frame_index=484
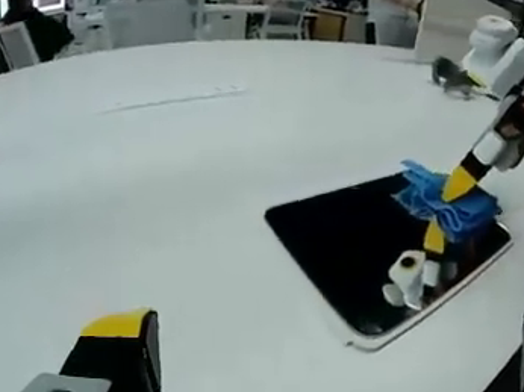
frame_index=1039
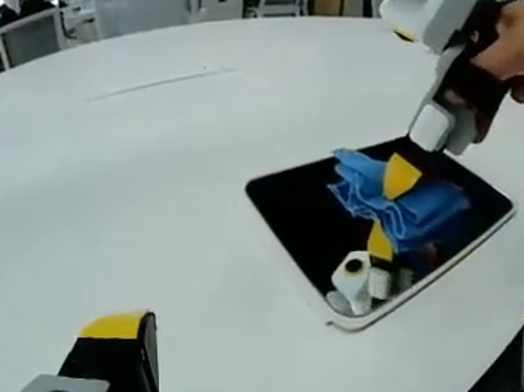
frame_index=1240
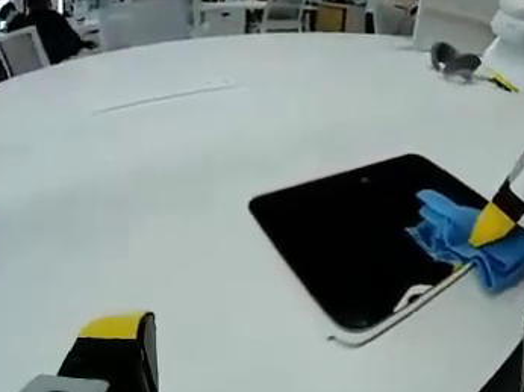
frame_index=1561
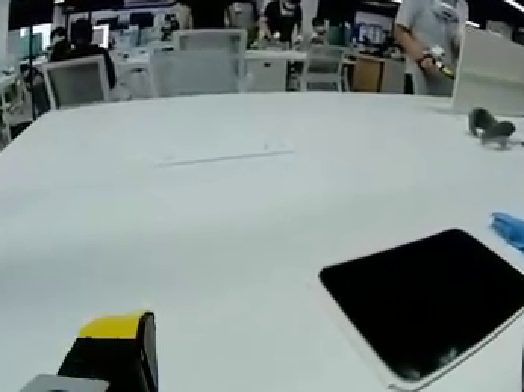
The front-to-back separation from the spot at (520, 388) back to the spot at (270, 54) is two hundred seventy-one centimetres.
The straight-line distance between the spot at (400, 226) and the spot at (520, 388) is twenty-eight centimetres.
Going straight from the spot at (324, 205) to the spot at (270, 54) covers two hundred seventy-six centimetres.
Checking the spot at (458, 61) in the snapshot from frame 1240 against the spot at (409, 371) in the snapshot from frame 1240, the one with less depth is the spot at (409, 371) in the snapshot from frame 1240.
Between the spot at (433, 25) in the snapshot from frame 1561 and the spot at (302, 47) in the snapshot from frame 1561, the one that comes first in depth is the spot at (433, 25) in the snapshot from frame 1561.
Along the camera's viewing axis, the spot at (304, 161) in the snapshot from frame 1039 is thirty-four centimetres out.
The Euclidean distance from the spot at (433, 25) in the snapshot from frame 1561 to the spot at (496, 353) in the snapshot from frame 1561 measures one hundred eighty-two centimetres.
